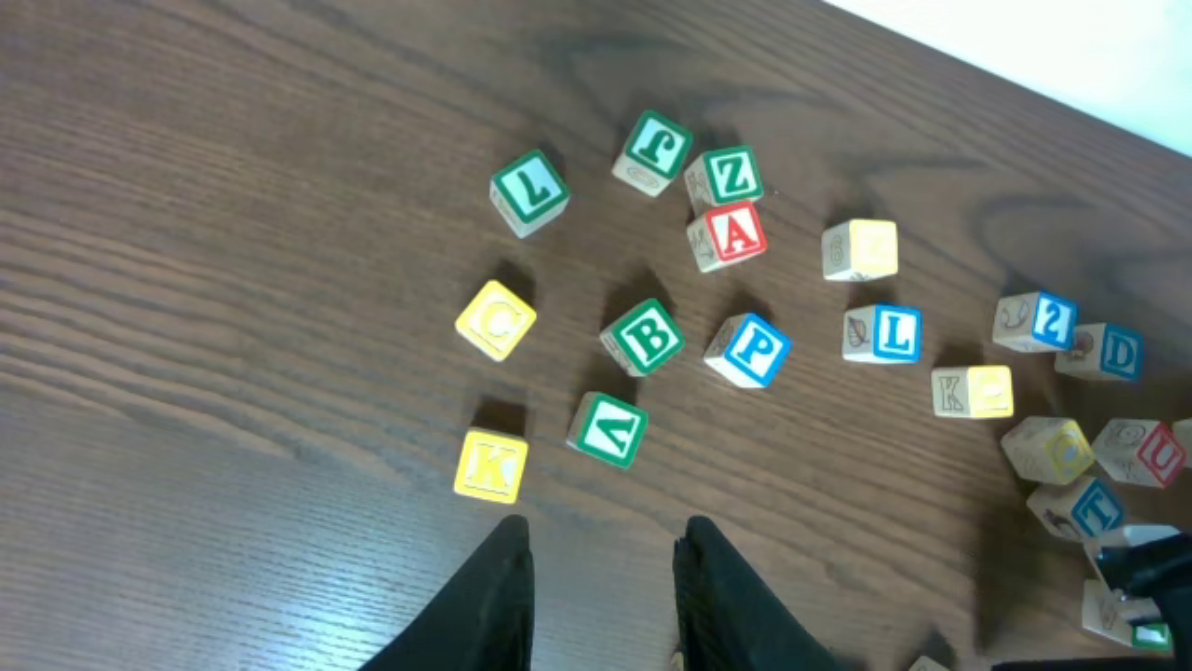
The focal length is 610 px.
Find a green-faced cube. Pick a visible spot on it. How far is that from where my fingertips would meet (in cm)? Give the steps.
Where the fingertips would meet: pixel (595, 550), depth ≈ 9.5 cm
Green-faced cube: pixel (528, 189), depth ≈ 30.4 cm
Forward = object depth - fingertip depth = 30.4 - 9.5 = 20.9 cm
Right of the fingertips ≈ -3.6 cm
Down from the fingertips ≈ -10.7 cm
Distance = sqrt(forward^2 + right^2 + down^2) = sqrt(20.9^2 + (-3.6)^2 + (-10.7)^2) = 23.8 cm
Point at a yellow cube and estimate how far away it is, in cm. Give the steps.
Pixel: (494, 323)
Opposite edges: (477, 345), (515, 294)
Apparent span = sqrt((515 - 477)^2 + (345 - 294)^2) = 64 px
Actual span ≈ 3.1 cm
Depth = focal length * actual span / apparent span = 610 * 3.1 / 64 = 29.5 cm
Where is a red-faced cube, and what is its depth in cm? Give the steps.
Pixel: (727, 235)
Opposite edges: (692, 247), (760, 224)
Apparent span = sqrt((760 - 692)^2 + (247 - 224)^2) = 72 px
Actual span ≈ 3.9 cm
Depth = focal length * actual span / apparent span = 610 * 3.9 / 72 = 33.0 cm
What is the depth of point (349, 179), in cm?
31.6
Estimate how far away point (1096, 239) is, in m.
0.415
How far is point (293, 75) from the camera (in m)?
0.315
